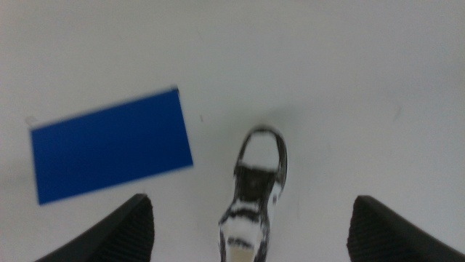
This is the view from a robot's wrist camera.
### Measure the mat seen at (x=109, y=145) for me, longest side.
19.1 centimetres

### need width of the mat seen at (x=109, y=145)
9.4 centimetres

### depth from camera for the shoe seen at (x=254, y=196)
29.3 centimetres

